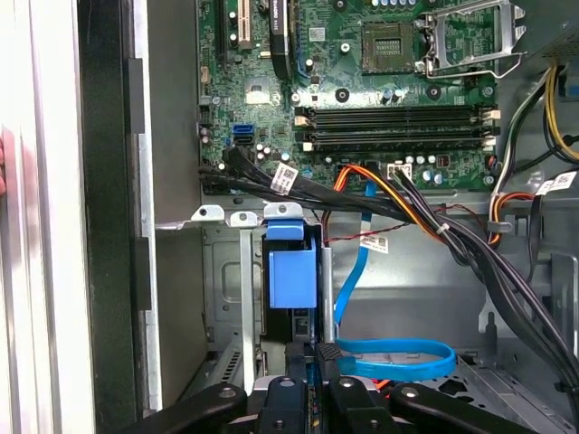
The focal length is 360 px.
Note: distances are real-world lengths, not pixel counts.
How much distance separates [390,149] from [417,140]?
2.1 centimetres

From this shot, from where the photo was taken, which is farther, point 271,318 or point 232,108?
point 232,108

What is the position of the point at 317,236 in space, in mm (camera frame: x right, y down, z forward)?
(15, 7, 174)

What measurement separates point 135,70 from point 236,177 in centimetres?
11.8

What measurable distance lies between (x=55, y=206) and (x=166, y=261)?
0.18 metres

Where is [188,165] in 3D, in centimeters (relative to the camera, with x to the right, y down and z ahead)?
(-7.4, -4.1, 26.8)

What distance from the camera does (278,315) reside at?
168 mm

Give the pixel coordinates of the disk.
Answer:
[291,281]

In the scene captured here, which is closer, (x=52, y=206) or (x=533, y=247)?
(x=533, y=247)

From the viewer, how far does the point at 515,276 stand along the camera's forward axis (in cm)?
21.9

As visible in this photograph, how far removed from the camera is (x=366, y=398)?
0.11 metres

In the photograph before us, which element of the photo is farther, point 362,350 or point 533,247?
point 533,247

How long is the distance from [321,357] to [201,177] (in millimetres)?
171

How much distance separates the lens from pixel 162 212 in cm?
17.4

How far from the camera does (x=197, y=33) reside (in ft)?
0.99

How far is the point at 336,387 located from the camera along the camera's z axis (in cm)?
11.5

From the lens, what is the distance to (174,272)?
0.781 ft

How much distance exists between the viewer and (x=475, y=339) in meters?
0.32
